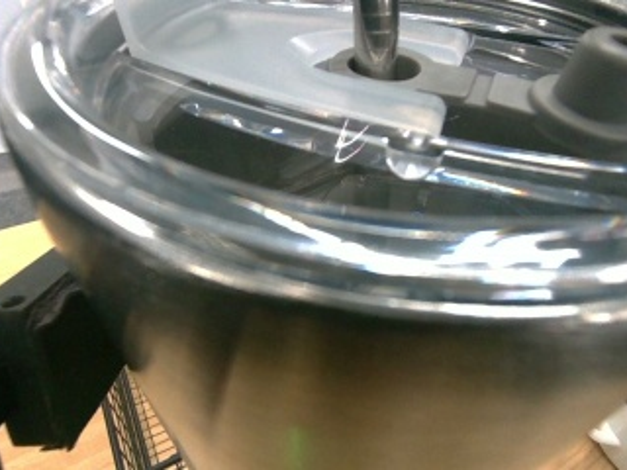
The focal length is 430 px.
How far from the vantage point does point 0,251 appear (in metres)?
0.399

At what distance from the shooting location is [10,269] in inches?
15.12

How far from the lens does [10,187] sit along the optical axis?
5.040ft

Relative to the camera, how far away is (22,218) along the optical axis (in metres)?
1.411

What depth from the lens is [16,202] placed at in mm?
1475

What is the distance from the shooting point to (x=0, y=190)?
4.986 ft

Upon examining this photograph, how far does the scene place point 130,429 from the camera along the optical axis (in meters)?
0.279

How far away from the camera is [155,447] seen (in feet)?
0.889

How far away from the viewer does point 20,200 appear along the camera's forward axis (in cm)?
148.2
